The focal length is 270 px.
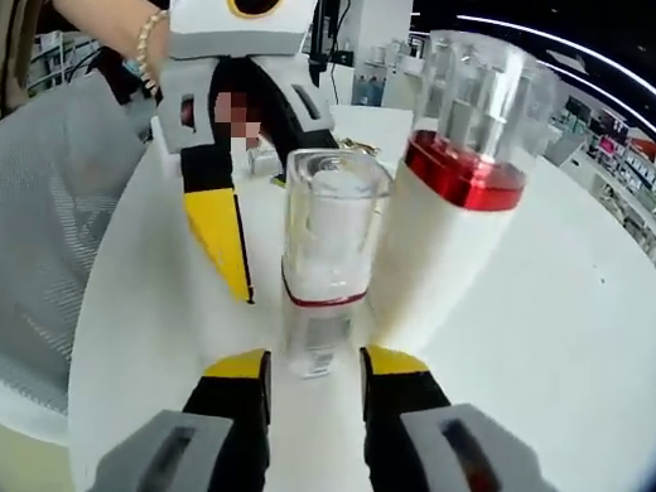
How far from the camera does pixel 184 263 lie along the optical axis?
192mm

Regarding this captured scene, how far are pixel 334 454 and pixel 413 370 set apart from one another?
7.0 cm

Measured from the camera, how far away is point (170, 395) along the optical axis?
115mm

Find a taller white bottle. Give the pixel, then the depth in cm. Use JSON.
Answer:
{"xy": [464, 184], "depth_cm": 6.6}

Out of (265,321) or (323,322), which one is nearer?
(323,322)

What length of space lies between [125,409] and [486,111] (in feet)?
0.706

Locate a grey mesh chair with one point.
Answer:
(17, 260)

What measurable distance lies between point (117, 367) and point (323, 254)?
159 mm

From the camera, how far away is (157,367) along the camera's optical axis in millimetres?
125

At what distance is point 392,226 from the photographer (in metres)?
0.098

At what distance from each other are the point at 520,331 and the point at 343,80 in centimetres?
230.5

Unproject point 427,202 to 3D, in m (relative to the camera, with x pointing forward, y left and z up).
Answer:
(0.077, -0.031, 0.013)

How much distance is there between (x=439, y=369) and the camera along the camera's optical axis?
151 millimetres

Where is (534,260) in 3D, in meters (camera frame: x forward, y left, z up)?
(0.244, -0.245, -0.020)

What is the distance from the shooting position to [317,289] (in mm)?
80

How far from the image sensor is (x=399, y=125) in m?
0.565

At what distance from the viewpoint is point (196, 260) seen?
0.643 feet

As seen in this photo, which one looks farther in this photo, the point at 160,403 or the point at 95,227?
the point at 95,227

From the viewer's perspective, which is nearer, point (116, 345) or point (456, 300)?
point (456, 300)
